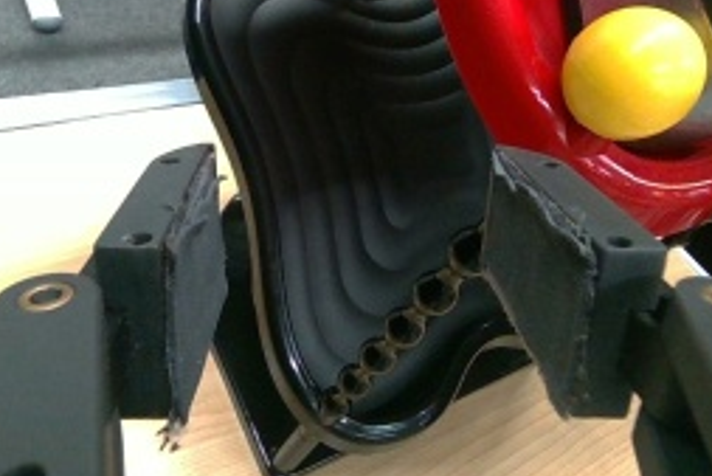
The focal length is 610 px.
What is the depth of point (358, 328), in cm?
34.9
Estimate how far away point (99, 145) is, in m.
0.513
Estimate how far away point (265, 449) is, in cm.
39.5
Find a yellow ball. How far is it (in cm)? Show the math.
Location: (637, 63)
Edge pixels: (634, 7), (634, 139)
Size in pixels = 139 - 7 = 132 px
Actual size ≈ 3.1 cm
Depth = focal length × actual size / size in pixels = 610 × 3.1 / 132 = 14.3 cm
